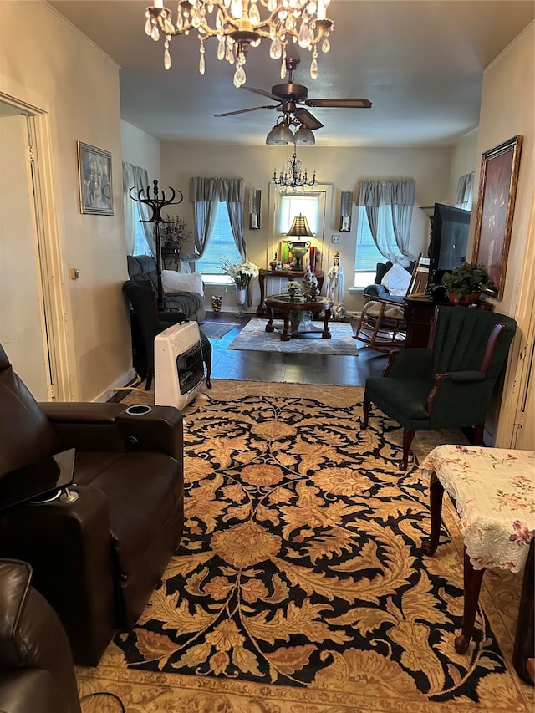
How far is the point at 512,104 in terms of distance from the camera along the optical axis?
3.24 metres

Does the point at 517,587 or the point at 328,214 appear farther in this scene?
the point at 328,214

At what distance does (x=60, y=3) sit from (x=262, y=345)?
12.6ft

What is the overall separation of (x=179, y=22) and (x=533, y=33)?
7.43ft

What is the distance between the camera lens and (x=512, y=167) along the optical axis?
3123mm

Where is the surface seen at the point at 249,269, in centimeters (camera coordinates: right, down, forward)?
(-29, -139, 764)

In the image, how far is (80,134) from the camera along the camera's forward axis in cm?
341

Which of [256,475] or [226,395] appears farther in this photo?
[226,395]

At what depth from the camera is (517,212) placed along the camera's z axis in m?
3.10

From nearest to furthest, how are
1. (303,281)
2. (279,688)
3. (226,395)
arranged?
1. (279,688)
2. (226,395)
3. (303,281)

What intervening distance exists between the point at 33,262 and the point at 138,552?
228 centimetres

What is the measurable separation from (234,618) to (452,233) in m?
3.85

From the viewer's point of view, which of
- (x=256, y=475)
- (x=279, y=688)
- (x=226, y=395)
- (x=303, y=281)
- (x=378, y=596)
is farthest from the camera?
(x=303, y=281)

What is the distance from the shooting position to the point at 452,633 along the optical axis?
1.76 meters

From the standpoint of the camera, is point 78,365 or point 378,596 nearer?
point 378,596

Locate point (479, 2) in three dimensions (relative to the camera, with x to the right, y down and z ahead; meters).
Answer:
(1.22, -2.03, 2.75)

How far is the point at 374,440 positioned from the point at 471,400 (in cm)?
73

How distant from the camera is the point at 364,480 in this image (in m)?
2.84

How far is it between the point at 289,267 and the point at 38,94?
525 centimetres

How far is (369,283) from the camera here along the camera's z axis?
823 centimetres

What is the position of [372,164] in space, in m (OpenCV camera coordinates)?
(1.70, -3.11, 7.76)

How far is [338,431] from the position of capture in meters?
3.50

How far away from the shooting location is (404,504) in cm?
260
